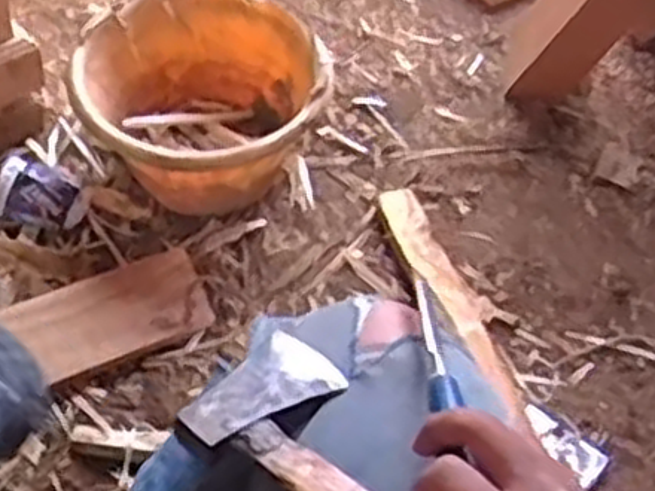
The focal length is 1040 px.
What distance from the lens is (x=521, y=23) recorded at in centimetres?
126.2

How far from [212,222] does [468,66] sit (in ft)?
1.195

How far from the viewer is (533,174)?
1.131 m

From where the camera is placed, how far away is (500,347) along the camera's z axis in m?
1.033

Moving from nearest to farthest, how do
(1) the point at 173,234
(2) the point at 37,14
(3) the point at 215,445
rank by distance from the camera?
(3) the point at 215,445
(1) the point at 173,234
(2) the point at 37,14

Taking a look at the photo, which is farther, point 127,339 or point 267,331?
point 127,339

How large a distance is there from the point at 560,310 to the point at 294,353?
0.437m

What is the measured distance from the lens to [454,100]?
1199 mm

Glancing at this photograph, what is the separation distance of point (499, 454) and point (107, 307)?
0.533m

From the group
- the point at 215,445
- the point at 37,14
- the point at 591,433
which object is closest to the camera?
the point at 215,445

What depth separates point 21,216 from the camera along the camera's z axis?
1066mm

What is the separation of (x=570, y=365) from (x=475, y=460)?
1.579ft

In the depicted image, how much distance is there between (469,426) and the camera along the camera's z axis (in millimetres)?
570

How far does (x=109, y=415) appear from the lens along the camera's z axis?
96.2 cm

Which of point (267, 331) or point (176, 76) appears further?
point (176, 76)

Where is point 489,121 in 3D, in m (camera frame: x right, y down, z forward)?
(0.179, -0.139, 1.179)

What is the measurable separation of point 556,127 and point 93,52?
0.511 metres

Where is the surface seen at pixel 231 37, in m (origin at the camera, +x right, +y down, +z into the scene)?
(-0.102, -0.220, 1.097)

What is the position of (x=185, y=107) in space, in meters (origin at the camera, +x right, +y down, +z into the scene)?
(-0.160, -0.155, 1.165)

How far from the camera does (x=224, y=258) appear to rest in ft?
3.476

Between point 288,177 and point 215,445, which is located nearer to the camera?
point 215,445

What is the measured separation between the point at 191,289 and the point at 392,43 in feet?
1.404

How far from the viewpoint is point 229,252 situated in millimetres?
1070
